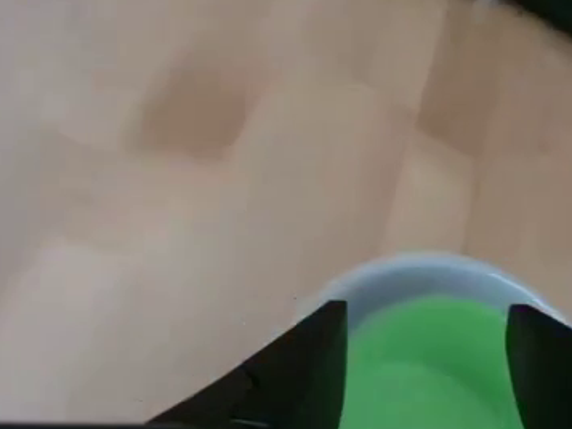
Guess how far the green bowl located at (422, 397) is from the lens. 22.1 cm
What is the depth separation between point (311, 351) and point (87, 95), the farther of the two? 19.2 cm
From this vantage point, how far off is point (20, 410)? 19.6 cm
Point (161, 223) or point (178, 90): which one is nearer the camera? point (161, 223)
Point (193, 100) is how far from the camera? 28.8 cm
Depth reading at point (305, 255)? 25.8 cm
